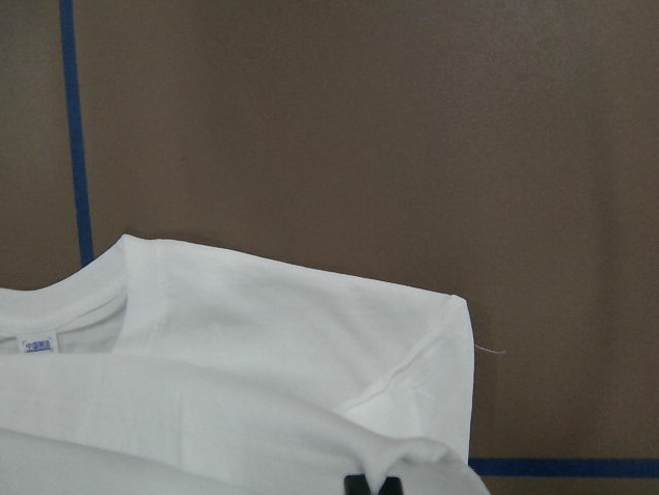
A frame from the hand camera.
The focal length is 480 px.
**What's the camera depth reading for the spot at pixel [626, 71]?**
Roughly 237 mm

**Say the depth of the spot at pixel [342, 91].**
Roughly 270 mm

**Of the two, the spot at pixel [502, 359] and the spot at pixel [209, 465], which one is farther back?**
The spot at pixel [502, 359]

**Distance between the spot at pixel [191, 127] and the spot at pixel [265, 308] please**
Roughly 119 mm

